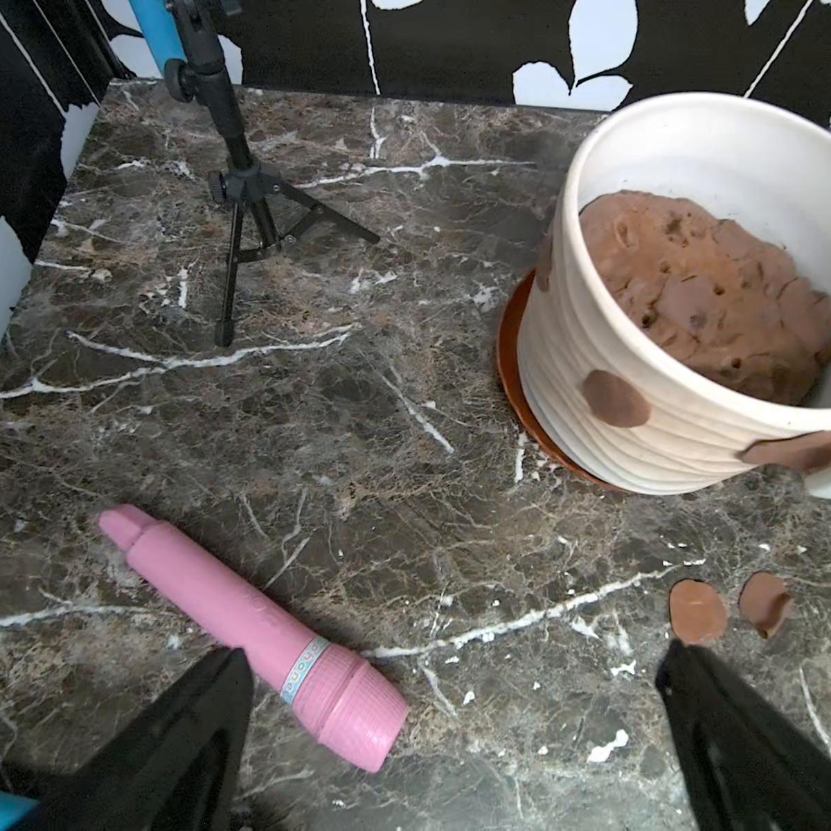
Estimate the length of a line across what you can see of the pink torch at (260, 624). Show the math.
True size ≈ 22.0 cm
Edge pixels: (134, 507), (391, 746)
Size in pixels = √((391 - 134)² + (746 - 507)²) = 351 px
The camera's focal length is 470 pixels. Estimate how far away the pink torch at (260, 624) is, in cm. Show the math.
Distance = focal length · true size / size in pixels = 470 · 22.0 / 351 = 29.5 cm
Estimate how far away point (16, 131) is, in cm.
42.6
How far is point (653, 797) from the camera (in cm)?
29.0
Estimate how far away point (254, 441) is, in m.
0.360
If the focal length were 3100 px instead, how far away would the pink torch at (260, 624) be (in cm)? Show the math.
Distance = focal length · true size / size in pixels = 3100 · 22.0 / 351 = 194.3 cm
